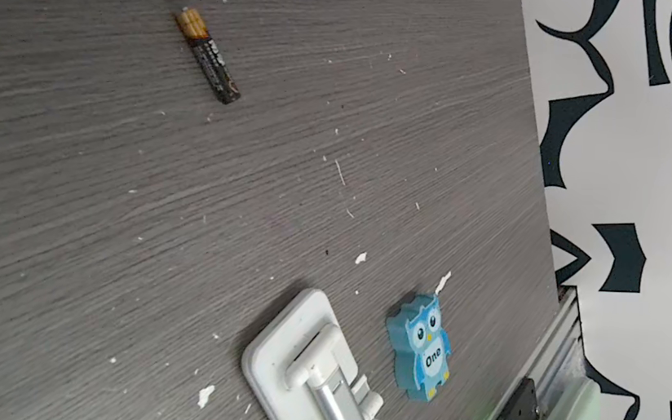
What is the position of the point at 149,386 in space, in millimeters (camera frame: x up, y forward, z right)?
(-76, 271, -81)

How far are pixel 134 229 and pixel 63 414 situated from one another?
0.076 metres

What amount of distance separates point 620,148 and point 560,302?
0.213 meters

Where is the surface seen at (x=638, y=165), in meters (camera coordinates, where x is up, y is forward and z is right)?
(0.057, 0.646, 0.391)

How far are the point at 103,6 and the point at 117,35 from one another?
1.1cm

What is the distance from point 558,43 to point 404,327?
0.464 metres

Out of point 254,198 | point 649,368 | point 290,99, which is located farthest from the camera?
point 649,368

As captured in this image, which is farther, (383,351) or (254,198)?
(383,351)

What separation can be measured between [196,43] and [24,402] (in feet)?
0.534

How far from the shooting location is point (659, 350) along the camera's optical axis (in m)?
0.687

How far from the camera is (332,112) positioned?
374 mm

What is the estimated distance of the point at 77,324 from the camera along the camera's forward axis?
0.825 feet

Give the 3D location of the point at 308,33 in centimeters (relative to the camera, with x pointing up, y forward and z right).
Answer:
(10.1, 36.2, -1.2)

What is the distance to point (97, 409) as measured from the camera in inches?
10.02

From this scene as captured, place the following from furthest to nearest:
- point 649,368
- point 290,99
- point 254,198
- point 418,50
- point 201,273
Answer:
point 649,368 > point 418,50 > point 290,99 > point 254,198 > point 201,273

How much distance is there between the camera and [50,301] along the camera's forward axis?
0.246m

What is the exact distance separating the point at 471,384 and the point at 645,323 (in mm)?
362

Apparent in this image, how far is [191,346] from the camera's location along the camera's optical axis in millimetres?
287

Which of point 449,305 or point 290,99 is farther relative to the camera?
point 449,305

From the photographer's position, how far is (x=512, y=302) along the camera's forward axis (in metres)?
0.582

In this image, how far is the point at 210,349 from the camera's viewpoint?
11.65 inches

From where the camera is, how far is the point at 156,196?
0.281 m

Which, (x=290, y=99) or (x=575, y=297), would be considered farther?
(x=575, y=297)
